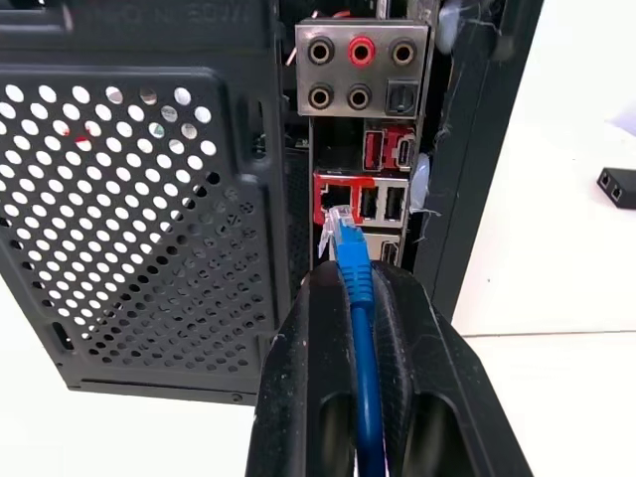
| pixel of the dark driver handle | not in this picture |
| red-framed ports pixel | 343,194 |
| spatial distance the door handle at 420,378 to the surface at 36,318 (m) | door handle not visible |
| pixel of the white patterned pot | not in frame |
